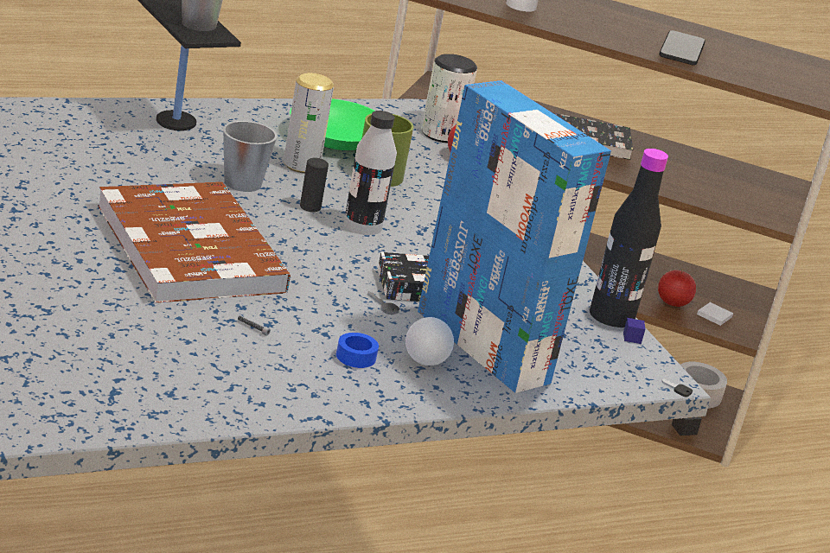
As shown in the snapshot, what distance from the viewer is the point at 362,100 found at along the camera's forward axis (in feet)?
8.533

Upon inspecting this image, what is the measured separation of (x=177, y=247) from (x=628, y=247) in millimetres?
555

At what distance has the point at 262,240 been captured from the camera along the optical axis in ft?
6.795

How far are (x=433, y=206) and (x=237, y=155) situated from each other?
0.950 ft

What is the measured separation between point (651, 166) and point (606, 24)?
4.095 feet

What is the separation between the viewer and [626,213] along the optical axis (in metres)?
2.037

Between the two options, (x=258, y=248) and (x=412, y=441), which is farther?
(x=258, y=248)

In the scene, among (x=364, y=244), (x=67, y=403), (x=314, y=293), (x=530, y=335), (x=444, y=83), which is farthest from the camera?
(x=444, y=83)

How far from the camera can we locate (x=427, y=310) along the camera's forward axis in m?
2.022

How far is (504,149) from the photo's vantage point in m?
1.858

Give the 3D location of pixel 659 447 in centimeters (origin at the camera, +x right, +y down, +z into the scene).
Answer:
(50.0, 35.0, 337.4)

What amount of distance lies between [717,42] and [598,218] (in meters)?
1.116

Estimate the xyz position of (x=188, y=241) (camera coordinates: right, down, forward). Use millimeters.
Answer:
(-279, -43, 2035)

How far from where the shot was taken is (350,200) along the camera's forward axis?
2.186 meters

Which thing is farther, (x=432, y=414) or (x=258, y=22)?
(x=258, y=22)

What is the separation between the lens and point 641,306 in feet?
10.860

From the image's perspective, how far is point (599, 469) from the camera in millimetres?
3262
